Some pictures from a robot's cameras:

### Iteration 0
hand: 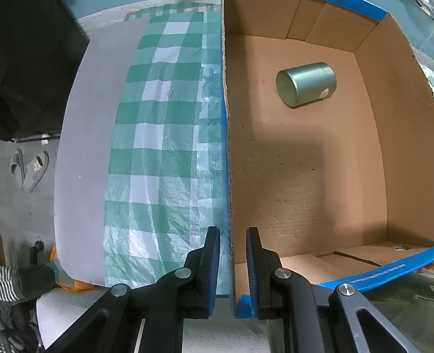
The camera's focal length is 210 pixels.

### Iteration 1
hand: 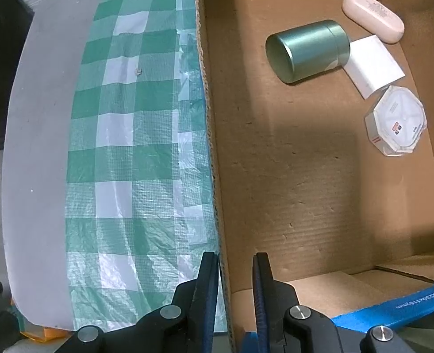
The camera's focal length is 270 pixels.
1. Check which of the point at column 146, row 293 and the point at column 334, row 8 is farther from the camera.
The point at column 334, row 8
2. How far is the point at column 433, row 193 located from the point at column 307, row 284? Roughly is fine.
16 cm
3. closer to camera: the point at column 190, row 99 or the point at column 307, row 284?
The point at column 307, row 284
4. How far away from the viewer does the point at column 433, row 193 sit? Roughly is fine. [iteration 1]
20 cm
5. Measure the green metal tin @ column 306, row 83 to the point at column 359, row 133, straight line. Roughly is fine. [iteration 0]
11 cm
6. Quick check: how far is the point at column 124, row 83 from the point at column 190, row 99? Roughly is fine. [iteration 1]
7 cm
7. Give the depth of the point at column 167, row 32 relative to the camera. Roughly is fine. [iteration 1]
24 cm
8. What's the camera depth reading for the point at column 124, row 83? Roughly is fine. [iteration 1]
23 cm
